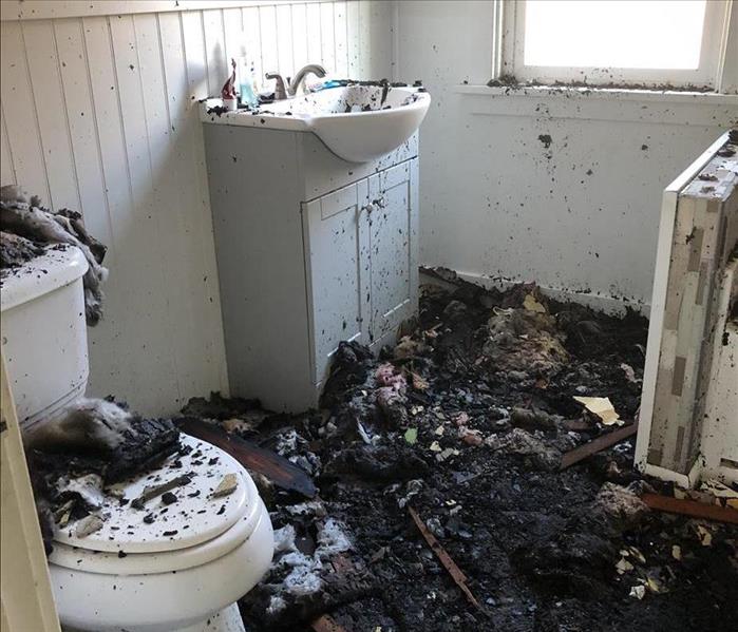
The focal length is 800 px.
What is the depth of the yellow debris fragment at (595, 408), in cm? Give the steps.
Edge pixels: (576, 395), (611, 425)
Actual span: about 14.7 cm
Apparent span = sqrt((611 - 576)^2 + (425 - 395)^2) = 46 px
Distance from the camera = focal length * actual span / apparent span = 800 * 14.7 / 46 = 255.7 cm
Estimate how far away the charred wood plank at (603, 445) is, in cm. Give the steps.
Edge pixels: (559, 464), (638, 426)
Actual span: about 26.1 cm
Apparent span = sqrt((638 - 559)^2 + (464 - 426)^2) = 88 px
Distance from the camera = focal length * actual span / apparent span = 800 * 26.1 / 88 = 237.3 cm
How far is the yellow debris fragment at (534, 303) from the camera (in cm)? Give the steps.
Edge pixels: (525, 295), (544, 313)
Actual span: about 10.4 cm
Apparent span = sqrt((544 - 525)^2 + (313 - 295)^2) = 26 px
Distance from the camera = focal length * actual span / apparent span = 800 * 10.4 / 26 = 320.0 cm
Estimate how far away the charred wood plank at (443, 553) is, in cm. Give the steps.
Edge pixels: (408, 506), (482, 610)
Actual span: about 31.6 cm
Apparent span = sqrt((482 - 408)^2 + (610 - 506)^2) = 128 px
Distance from the camera = focal length * actual span / apparent span = 800 * 31.6 / 128 = 197.5 cm
